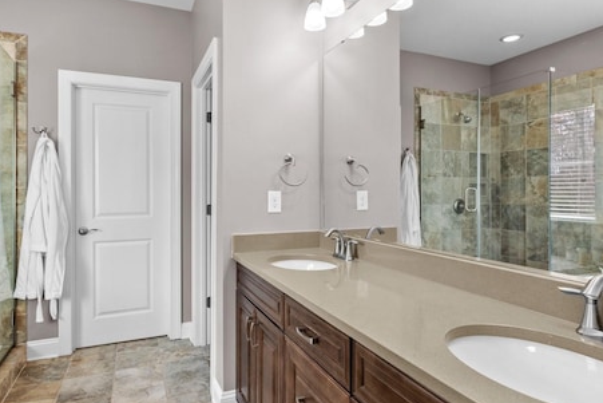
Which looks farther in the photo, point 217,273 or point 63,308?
point 63,308

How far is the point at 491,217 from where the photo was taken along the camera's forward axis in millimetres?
1339

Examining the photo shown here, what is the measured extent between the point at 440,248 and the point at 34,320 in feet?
9.09

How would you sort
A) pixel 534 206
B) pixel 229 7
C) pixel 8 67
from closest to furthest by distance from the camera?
pixel 534 206, pixel 229 7, pixel 8 67

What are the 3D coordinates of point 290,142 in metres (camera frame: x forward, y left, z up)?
(2.22, 0.07, 0.34)

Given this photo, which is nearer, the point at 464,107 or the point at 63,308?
the point at 464,107

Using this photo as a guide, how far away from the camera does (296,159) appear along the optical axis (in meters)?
2.23

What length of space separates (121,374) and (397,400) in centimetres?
224

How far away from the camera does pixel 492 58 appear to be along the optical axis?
132 cm

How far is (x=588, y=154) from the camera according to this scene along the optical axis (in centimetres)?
106

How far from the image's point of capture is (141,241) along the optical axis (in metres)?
3.01

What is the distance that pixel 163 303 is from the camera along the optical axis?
3.10 meters

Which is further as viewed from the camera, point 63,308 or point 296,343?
point 63,308

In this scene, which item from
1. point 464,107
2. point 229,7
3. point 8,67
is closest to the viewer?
point 464,107

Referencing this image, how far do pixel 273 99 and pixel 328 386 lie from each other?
1.55 meters

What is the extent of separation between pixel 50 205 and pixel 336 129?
2020mm

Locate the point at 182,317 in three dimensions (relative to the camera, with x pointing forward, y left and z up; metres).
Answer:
(3.05, 0.97, -0.94)

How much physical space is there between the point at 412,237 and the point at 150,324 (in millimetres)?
2339

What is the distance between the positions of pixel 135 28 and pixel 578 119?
299 cm

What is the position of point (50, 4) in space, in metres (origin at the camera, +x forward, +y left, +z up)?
(2.69, 1.82, 1.42)

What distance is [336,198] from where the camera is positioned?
2.18 m

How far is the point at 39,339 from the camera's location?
105 inches

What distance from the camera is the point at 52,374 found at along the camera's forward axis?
7.96 ft
